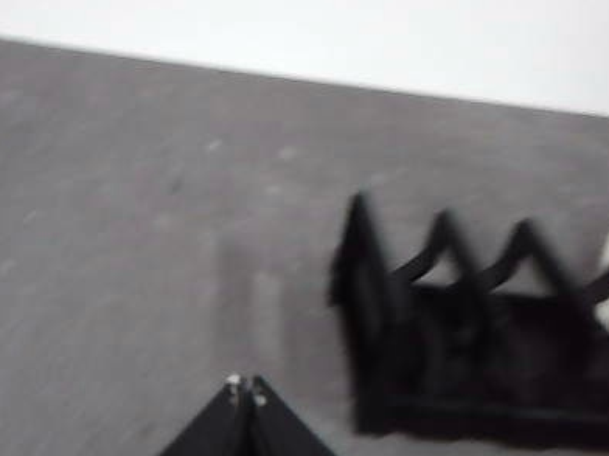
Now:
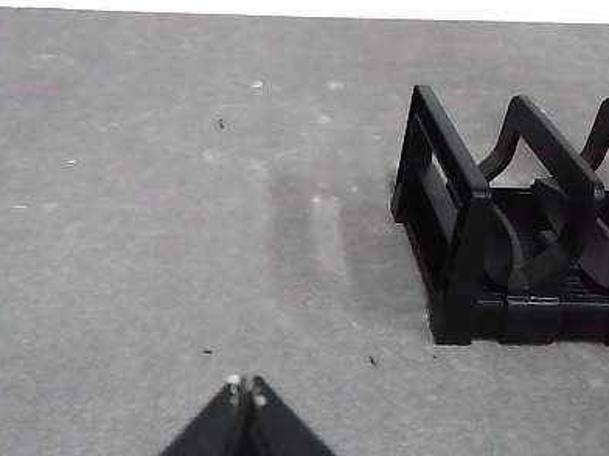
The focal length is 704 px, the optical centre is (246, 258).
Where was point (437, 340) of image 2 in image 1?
[358, 430]
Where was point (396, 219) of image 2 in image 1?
[332, 302]
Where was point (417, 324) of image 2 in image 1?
[341, 413]
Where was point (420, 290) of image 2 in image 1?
[347, 378]
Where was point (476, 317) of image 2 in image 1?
[391, 412]
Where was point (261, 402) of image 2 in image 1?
on the gripper
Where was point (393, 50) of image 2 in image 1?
[344, 119]
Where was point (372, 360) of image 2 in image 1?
hidden
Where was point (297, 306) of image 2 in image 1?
hidden
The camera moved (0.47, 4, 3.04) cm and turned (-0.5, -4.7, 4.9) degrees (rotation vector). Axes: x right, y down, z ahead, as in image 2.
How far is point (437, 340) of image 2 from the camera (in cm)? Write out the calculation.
Same point in image 1: (358, 430)
Lens distortion: small
Without the rotation = (358, 430) rotated by (0.5, 4.7, -4.9) degrees = (432, 414)
Disparity in y = 414 - 340 = 74 px
Pixels from centre = 414 - 258 = 156 px
Depth = (focal length * move down - pixels from centre * move ahead) / disparity = (704 * 4 - 156 * 3.04) / 74 = (2816 - 474.24) / 74 = 2341.76 / 74 = 31.6 cm
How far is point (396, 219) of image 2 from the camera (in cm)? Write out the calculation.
Same point in image 1: (332, 302)
Lens distortion: small
Without the rotation = (332, 302) rotated by (0.5, 4.7, -4.9) degrees = (394, 286)
Disparity in y = 286 - 219 = 67 px
Pixels from centre = 286 - 258 = 28 px
Depth = (focal length * move down - pixels from centre * move ahead) / disparity = (704 * 4 - 28 * 3.04) / 67 = (2816 - 85.12) / 67 = 2730.88 / 67 = 40.8 cm
